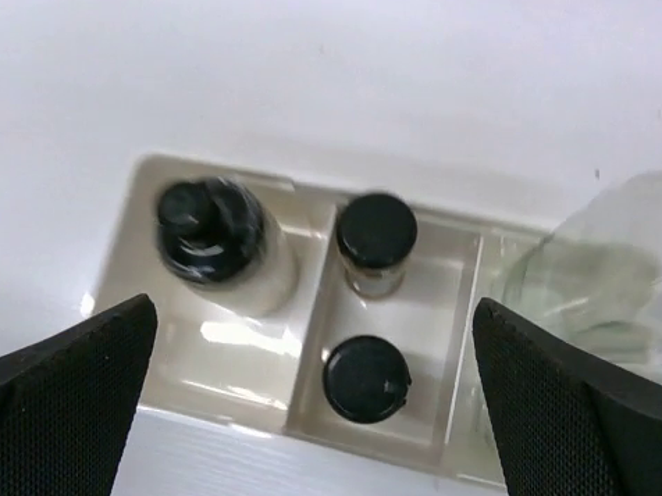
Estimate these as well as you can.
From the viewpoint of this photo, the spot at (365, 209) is 27.6 centimetres away.
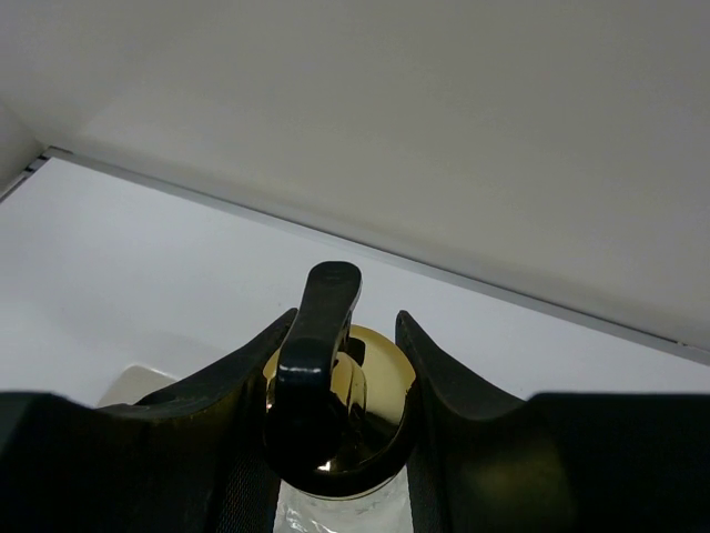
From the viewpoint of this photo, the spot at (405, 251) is 57.0 centimetres away.
